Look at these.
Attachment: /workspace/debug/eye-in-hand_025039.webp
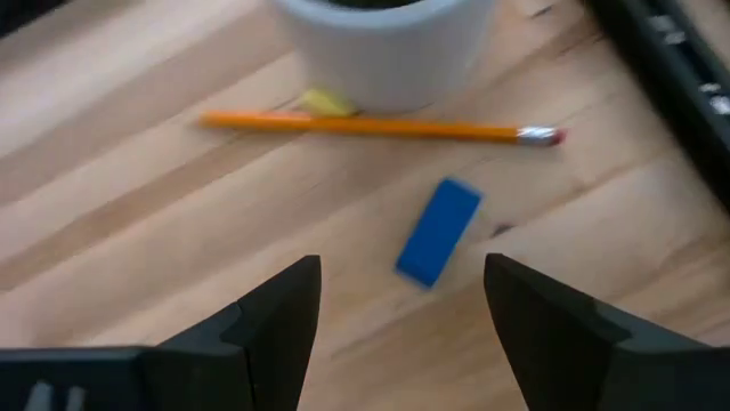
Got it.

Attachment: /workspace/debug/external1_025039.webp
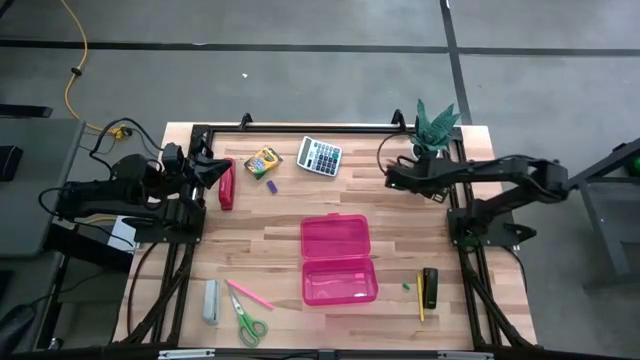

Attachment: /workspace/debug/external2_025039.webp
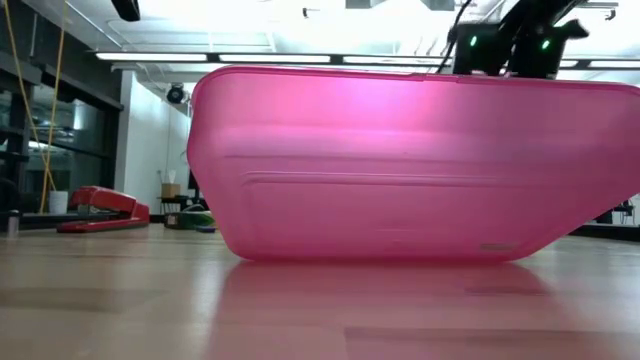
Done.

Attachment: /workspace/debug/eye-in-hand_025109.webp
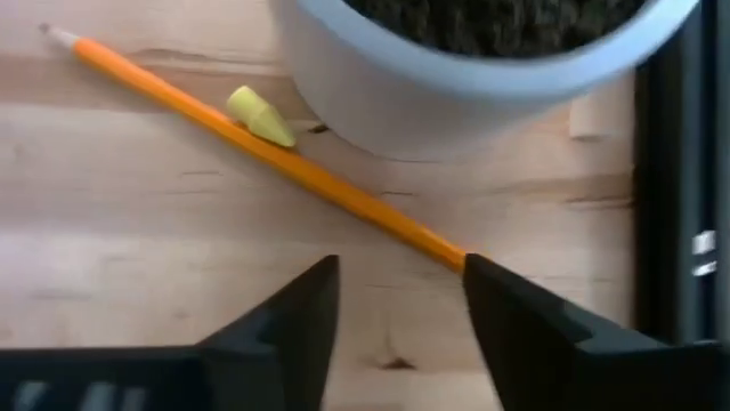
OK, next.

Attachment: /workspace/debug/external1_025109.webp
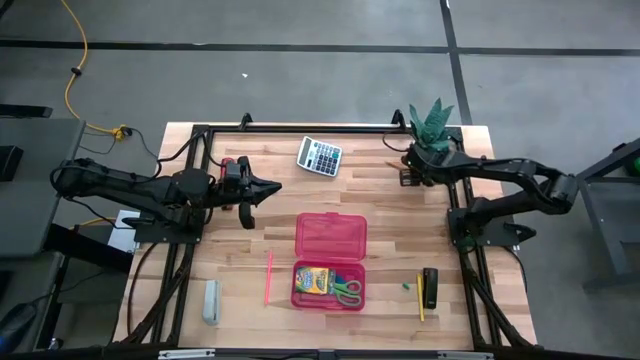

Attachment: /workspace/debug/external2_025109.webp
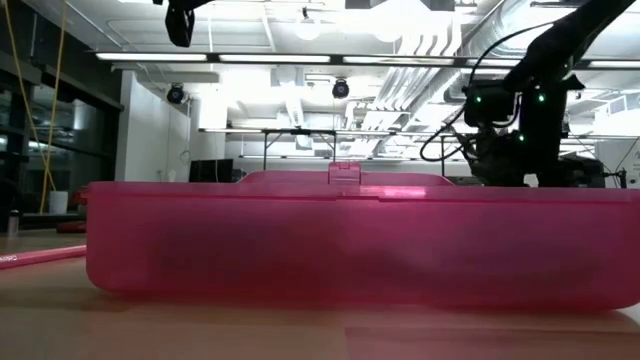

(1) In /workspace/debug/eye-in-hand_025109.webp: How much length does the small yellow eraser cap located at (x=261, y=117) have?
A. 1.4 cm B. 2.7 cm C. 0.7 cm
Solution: B.
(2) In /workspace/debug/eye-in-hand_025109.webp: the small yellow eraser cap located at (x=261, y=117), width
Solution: 1.1 cm
